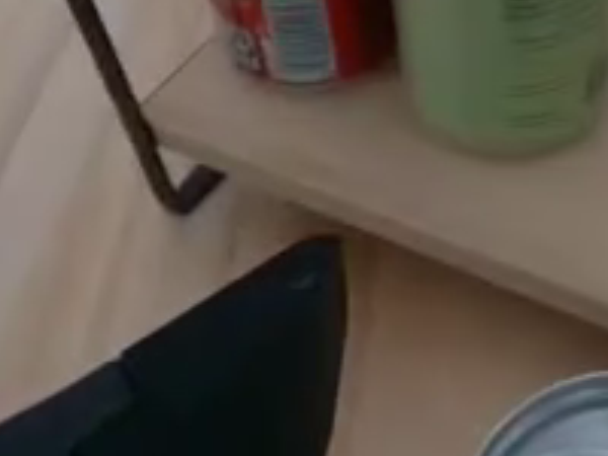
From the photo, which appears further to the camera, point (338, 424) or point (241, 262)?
point (241, 262)

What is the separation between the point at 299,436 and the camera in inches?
3.55

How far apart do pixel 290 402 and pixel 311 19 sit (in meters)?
0.221

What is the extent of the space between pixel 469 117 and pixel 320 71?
0.061 meters

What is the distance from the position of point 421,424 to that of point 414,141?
0.082 m

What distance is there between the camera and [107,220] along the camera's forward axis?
36.5 cm

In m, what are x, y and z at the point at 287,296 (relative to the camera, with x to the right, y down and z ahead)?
(-0.001, 0.006, 0.090)

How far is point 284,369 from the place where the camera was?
84mm

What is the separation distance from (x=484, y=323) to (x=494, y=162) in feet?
0.173

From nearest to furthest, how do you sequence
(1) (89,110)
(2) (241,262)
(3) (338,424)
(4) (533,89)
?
(4) (533,89)
(3) (338,424)
(2) (241,262)
(1) (89,110)

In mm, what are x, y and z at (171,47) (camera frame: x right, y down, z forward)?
(-54, -76, 423)

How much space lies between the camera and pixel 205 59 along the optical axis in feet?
1.096

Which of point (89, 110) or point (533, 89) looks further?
point (89, 110)

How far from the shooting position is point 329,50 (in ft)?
0.996

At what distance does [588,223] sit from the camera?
0.869 ft

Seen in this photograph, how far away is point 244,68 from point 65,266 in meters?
0.094

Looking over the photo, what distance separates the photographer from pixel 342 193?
295 mm

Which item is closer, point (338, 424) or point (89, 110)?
point (338, 424)

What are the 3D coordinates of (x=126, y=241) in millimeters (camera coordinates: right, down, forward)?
(-59, 4, 357)

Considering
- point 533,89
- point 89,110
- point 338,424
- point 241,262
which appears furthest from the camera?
point 89,110

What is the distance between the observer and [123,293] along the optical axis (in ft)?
1.122

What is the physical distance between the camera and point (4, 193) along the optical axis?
38.4cm

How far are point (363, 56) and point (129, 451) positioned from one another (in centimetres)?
25.4
